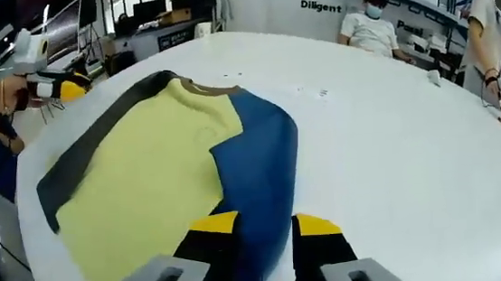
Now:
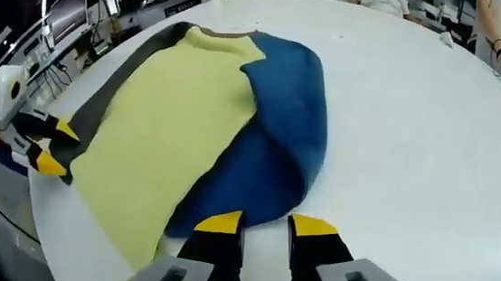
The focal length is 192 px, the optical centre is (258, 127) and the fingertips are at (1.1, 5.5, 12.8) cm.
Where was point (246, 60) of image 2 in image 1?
[221, 129]
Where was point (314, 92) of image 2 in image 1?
[283, 173]
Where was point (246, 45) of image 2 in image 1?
[224, 107]
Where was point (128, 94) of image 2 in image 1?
[110, 146]
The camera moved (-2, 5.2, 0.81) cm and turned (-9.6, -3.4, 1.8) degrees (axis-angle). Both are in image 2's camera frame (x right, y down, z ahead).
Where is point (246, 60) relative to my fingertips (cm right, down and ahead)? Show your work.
Same point in image 1: (221, 129)
Lens distortion: too large to triangulate
Depth by eye ≈ 28.6 cm
Right of the camera ≈ -1.9 cm
Down from the camera ≈ -10.5 cm
From the fingertips = (right, down, depth) − fingertips = (-1.9, -10.5, 28.6) − (1.1, 5.5, 12.8) = (-3.0, -16.0, 15.8) cm
Between the fingers? no
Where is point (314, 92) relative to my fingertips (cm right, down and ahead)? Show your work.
Same point in image 1: (283, 173)
Lens distortion: small
Corrected for the turn = (283, 173) rotated by (9.6, 3.4, -1.8) degrees = (295, 139)
Shift in y = 139 − 92 = 47 px
Pixels from centre = 139 − 127 = 12 px
Depth = (focal length × move down − pixels from centre × move ahead) / shift = (192 × 5.2 − 12 × 0.81) / 47 = (998.4 − 9.72) / 47 = 988.68 / 47 = 21.0 cm
Right of the camera ≈ 6.4 cm
Down from the camera ≈ -4.0 cm
From the fingertips = (right, down, depth) − fingertips = (6.4, -4.0, 21.0) − (1.1, 5.5, 12.8) = (5.3, -9.5, 8.2) cm
Between the fingers? no
